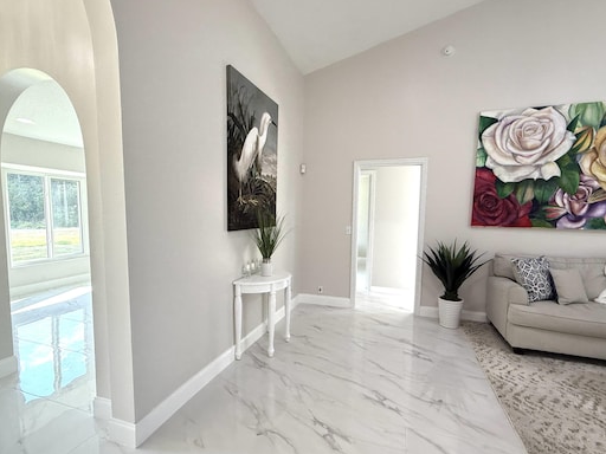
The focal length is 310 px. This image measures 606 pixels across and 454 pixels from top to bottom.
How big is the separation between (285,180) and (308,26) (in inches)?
62.3

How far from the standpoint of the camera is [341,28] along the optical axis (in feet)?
11.1

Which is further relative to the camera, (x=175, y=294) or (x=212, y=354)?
(x=212, y=354)

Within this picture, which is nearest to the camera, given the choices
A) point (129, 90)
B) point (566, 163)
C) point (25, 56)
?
point (129, 90)

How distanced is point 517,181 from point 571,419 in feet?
7.87

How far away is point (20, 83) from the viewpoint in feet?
6.61

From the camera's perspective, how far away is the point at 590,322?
257 cm

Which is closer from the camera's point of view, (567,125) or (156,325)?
(156,325)

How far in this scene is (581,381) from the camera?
93.5 inches

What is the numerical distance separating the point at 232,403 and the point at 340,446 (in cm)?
75

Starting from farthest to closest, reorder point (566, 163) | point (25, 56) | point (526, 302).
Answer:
1. point (566, 163)
2. point (526, 302)
3. point (25, 56)

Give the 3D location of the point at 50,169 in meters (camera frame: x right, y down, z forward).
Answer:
(-4.29, -0.96, 5.14)

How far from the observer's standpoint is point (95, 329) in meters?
1.74

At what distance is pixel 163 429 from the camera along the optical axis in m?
1.72

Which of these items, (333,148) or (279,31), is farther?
(333,148)

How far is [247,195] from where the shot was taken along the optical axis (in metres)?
2.71

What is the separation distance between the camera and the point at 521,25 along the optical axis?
3.44 metres

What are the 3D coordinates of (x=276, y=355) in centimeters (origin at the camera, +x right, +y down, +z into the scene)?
(-24, 115, 269)

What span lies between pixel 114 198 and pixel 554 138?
412 centimetres

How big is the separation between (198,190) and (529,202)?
3.47m

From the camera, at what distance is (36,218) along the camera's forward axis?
200 inches

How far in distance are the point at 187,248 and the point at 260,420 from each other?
1.16 m

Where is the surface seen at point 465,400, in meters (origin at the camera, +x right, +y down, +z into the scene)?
(1.11, 1.19, 2.10)
